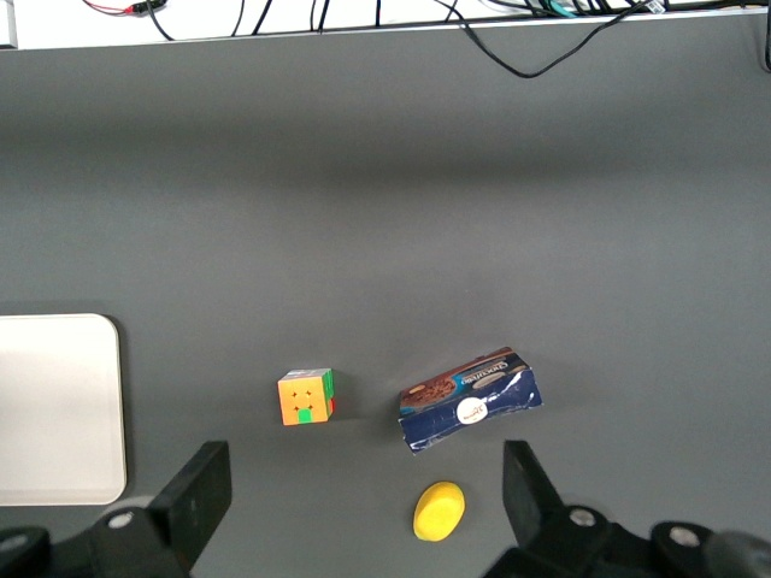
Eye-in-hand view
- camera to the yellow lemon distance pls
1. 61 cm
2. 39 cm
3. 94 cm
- 1.
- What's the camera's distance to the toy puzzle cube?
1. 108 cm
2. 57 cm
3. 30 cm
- 2.
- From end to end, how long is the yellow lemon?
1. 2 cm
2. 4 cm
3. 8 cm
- 3.
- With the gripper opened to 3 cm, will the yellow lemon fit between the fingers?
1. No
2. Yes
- 1.
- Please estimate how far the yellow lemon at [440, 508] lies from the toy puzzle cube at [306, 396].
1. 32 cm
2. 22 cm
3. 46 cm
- 2.
